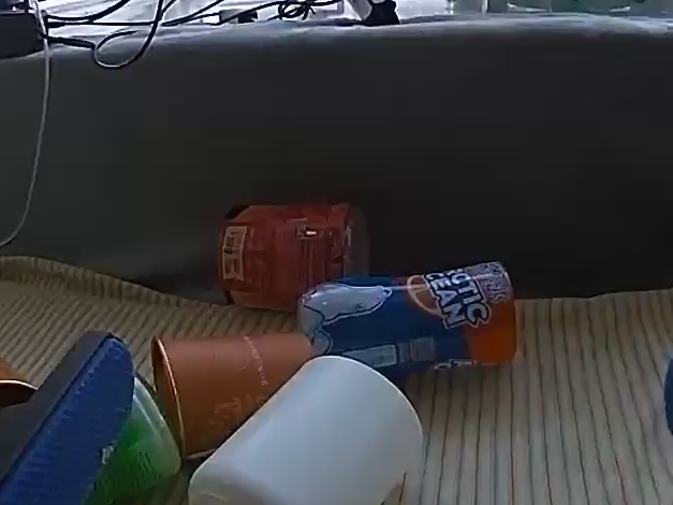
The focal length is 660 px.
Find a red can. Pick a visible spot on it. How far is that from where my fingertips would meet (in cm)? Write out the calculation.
Where the fingertips would meet: pixel (399, 340), depth ≈ 12.9 cm
Red can: pixel (273, 249), depth ≈ 45.5 cm
Ahead = object depth − fingertip depth = 45.5 − 12.9 = 32.6 cm
Right of the fingertips ≈ -8.6 cm
Down from the fingertips ≈ 2.8 cm
Straight-line distance = √(ahead² + right² + down²) = √(32.6² + (-8.6)² + 2.8²) = 33.8 cm
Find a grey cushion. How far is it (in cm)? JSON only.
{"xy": [595, 153], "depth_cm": 48.6}
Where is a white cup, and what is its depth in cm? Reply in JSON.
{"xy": [309, 469], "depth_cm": 24.7}
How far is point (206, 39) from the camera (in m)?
0.496
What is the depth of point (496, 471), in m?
0.315
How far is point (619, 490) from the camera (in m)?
0.288
